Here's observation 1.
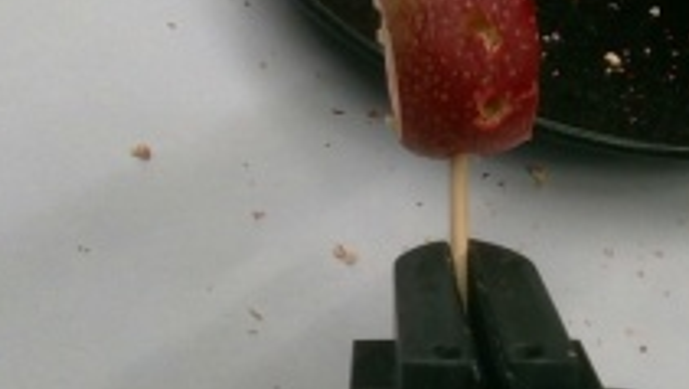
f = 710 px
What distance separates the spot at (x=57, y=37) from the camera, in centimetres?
~19.4 cm
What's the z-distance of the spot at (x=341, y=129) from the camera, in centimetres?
~18.4 cm
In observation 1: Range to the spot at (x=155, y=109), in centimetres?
~18.2 cm
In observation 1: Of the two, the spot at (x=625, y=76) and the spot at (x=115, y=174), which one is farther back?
the spot at (x=625, y=76)
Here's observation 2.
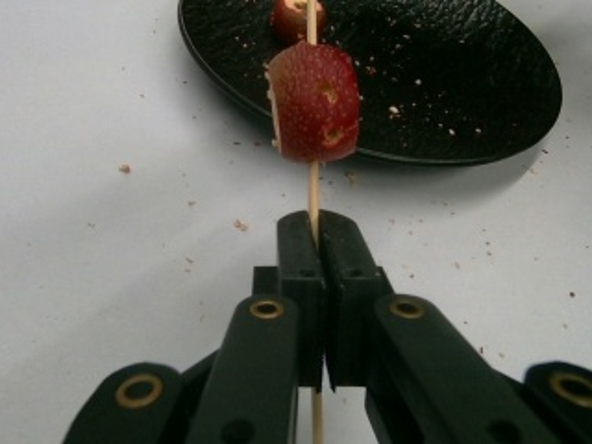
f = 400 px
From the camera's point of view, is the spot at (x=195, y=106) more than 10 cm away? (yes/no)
yes
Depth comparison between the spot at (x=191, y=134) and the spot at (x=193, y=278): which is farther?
the spot at (x=191, y=134)
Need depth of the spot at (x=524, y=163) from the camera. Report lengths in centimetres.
~21.2 cm
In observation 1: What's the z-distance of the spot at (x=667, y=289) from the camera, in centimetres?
~16.3 cm
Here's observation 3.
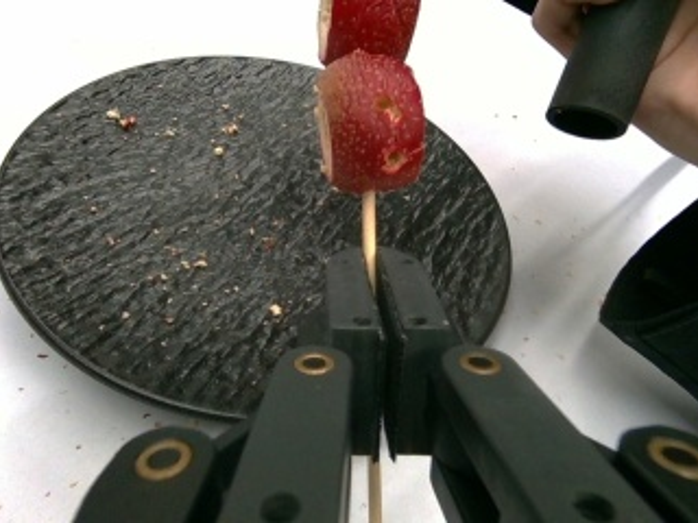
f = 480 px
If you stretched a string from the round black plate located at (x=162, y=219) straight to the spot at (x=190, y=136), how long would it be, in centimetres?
~5.6 cm
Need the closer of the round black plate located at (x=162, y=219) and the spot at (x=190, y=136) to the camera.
the round black plate located at (x=162, y=219)
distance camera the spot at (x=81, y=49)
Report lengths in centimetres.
~26.9 cm
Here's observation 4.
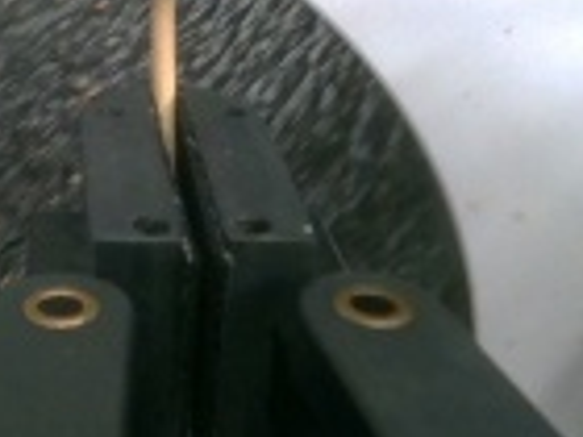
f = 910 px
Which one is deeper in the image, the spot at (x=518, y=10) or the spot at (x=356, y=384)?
the spot at (x=518, y=10)
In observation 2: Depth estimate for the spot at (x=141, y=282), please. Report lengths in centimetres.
~13.6 cm
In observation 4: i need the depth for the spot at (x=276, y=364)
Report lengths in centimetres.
~8.1 cm
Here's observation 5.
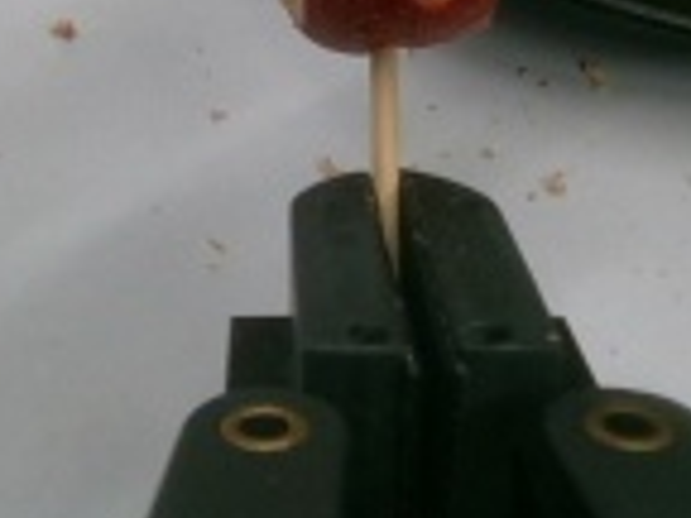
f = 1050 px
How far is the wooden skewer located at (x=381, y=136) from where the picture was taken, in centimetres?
~10.4 cm
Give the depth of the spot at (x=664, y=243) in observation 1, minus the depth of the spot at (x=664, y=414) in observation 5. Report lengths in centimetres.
9.7 cm
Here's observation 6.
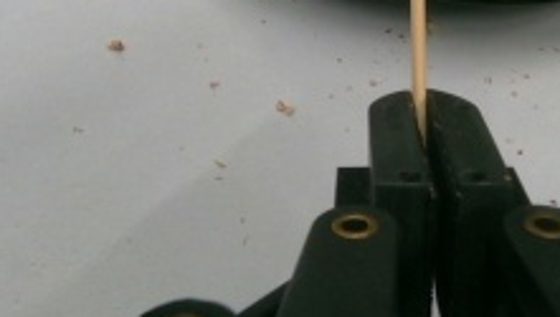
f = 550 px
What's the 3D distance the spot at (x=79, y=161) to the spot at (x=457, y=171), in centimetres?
~10.9 cm
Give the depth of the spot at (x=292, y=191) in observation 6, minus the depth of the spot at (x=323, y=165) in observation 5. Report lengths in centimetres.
-2.6 cm
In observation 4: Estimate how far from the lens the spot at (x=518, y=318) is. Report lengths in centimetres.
~23.9 cm
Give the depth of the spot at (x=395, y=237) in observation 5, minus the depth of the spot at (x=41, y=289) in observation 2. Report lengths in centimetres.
-2.8 cm
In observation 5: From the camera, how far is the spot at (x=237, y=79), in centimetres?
~18.1 cm
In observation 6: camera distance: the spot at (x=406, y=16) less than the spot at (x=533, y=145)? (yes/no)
no
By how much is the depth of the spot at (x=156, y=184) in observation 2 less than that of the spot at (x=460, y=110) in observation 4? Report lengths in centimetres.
11.9 cm
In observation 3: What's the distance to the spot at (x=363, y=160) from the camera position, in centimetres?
~9.3 cm
